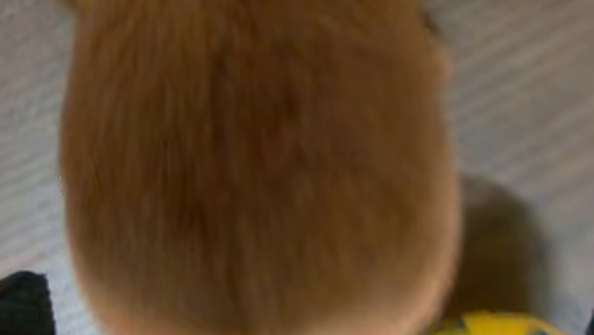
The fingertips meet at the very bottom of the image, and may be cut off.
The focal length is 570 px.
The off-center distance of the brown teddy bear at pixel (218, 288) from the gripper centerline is 13 mm to the left.
